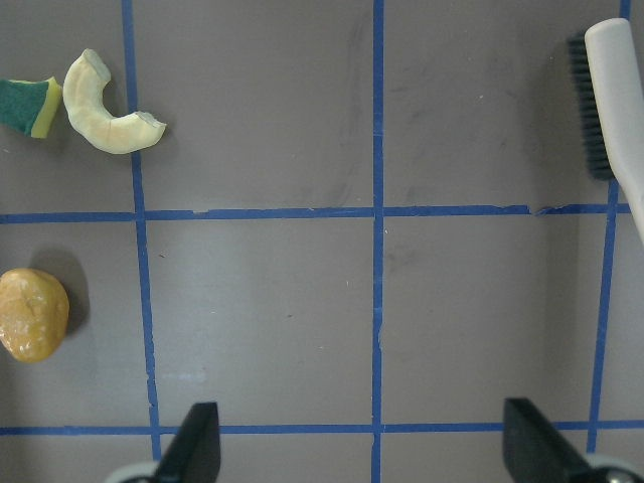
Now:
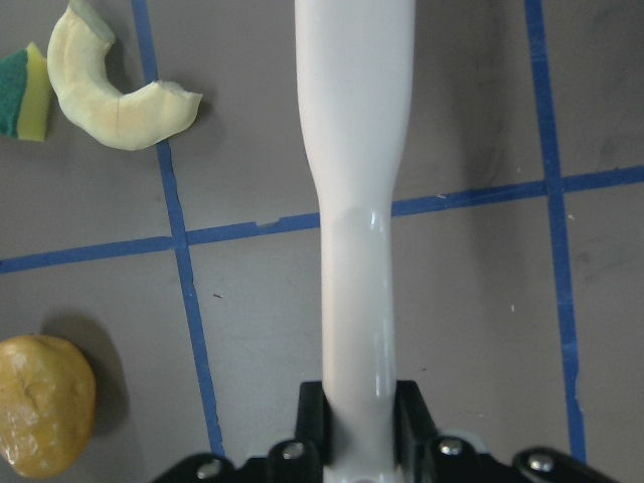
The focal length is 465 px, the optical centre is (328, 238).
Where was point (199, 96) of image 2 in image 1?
[165, 125]
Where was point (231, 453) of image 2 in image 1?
[159, 361]
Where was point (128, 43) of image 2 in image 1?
[119, 81]
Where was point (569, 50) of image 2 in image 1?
[394, 133]
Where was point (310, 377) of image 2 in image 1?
[217, 315]
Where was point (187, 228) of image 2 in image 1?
[146, 209]
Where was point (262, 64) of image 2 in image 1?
[208, 111]
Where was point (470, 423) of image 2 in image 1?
[315, 351]
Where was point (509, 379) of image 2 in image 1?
[341, 326]
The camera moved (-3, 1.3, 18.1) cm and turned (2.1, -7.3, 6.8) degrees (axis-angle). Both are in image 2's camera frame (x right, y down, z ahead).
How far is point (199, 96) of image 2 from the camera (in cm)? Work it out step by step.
Match in image 1: (165, 125)
Lens distortion: small
Without the rotation = (165, 125) rotated by (-2.1, 7.3, -6.8) degrees = (219, 162)
Shift in y = 162 − 96 = 66 px
Pixels from centre = 162 − 238 = -76 px
Depth = (focal length × move down − pixels from centre × move ahead) ÷ shift = (465 × 1.3 − (-76) × 18.1) ÷ 66 = (604.5 − (-1375.6)) ÷ 66 = 1980.1 ÷ 66 = 30.0 cm
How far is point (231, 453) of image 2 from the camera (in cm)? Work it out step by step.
Match in image 1: (159, 361)
Lens distortion: small
Without the rotation = (159, 361) rotated by (-2.1, 7.3, -6.8) degrees = (238, 390)
Shift in y = 390 − 453 = -63 px
Pixels from centre = 390 − 238 = 152 px
Depth = (focal length × move down − pixels from centre × move ahead) ÷ shift = (465 × 1.3 − 152 × 18.1) ÷ (-63) = (604.5 − 2751.2) ÷ (-63) = -2146.7 ÷ (-63) = 34.1 cm
